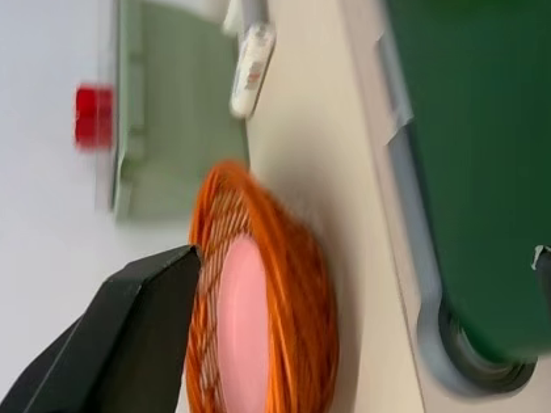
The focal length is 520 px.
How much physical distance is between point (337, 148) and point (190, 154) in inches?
8.31

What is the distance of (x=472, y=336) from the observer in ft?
0.458

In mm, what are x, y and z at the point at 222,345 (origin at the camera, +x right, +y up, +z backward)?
(-48, -129, -479)

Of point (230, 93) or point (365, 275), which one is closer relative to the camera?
point (365, 275)

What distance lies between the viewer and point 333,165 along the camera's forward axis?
36.4cm

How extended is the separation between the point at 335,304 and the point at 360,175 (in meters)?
0.089

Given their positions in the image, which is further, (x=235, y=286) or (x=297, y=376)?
(x=235, y=286)

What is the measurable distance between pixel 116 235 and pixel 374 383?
15.23 inches

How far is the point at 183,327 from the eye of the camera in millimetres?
93

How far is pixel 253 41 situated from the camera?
491mm

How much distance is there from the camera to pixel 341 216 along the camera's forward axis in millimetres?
348

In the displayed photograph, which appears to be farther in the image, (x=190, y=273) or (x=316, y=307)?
(x=316, y=307)

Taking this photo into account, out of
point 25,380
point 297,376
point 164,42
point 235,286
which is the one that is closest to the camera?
point 25,380

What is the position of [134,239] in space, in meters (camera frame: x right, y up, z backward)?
(-0.157, -0.038, -0.598)

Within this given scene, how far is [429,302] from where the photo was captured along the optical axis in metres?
0.151

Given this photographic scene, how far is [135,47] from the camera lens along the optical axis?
0.543m

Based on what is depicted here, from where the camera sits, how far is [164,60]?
55.6cm

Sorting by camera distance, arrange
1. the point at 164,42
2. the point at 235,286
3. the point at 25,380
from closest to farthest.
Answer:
the point at 25,380 < the point at 235,286 < the point at 164,42

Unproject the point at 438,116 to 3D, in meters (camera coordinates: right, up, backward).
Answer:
(0.051, 0.028, -0.158)

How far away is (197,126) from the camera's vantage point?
1.770 ft

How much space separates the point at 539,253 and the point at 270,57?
0.440 metres

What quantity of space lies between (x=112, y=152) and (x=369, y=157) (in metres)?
0.305

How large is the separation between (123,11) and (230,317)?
1.095ft
